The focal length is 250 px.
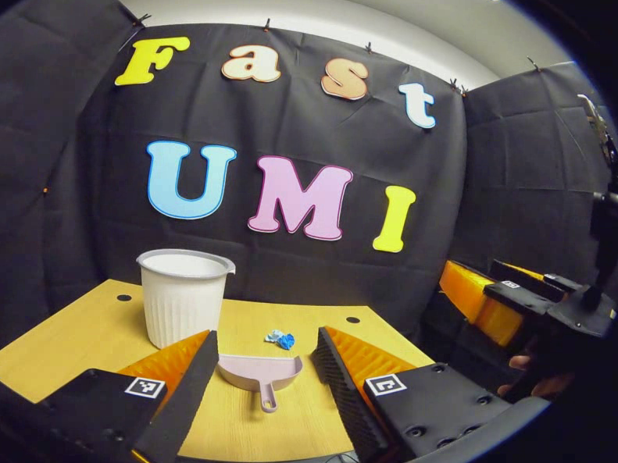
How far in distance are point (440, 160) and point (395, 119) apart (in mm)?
306

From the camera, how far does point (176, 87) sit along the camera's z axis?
0.792 meters

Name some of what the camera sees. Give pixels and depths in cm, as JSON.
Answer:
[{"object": "white ribbed garbage bin", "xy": [184, 295], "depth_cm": 45.6}, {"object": "wooden desktop", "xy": [75, 340], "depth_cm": 34.8}, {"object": "small pink dustpan", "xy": [260, 372], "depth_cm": 49.1}]

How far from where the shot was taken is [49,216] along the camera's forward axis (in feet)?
1.888

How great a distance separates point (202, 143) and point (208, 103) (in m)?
0.214

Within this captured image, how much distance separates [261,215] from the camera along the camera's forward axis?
2.910 ft

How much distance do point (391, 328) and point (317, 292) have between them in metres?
0.337

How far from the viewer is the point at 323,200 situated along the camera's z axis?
938 millimetres

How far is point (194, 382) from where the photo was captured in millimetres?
90

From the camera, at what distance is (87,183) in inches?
27.15

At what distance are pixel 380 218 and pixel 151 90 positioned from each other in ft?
3.864

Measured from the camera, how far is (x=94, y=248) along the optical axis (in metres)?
0.733

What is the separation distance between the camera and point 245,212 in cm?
87.6

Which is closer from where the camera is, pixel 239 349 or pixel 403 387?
pixel 403 387

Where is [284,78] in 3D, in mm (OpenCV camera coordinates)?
(-72, -768, 912)

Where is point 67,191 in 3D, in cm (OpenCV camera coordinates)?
(-94.5, -18.2, 63.2)

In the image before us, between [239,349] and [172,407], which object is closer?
[172,407]
